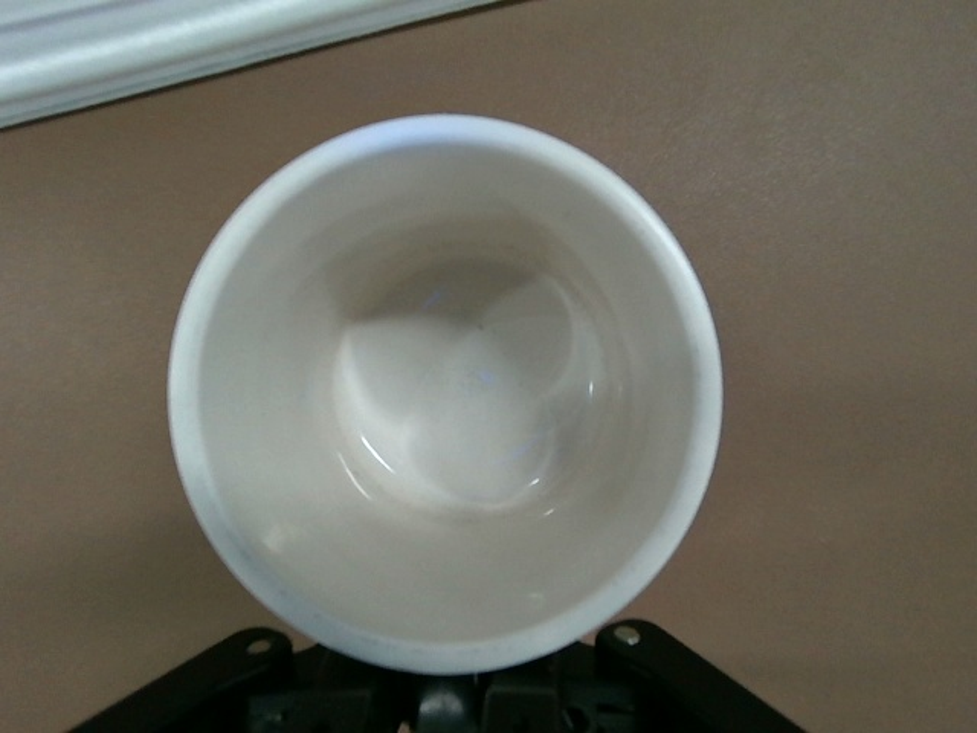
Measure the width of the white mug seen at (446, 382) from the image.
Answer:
0.099 m
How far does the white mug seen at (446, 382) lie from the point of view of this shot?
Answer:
0.178 m
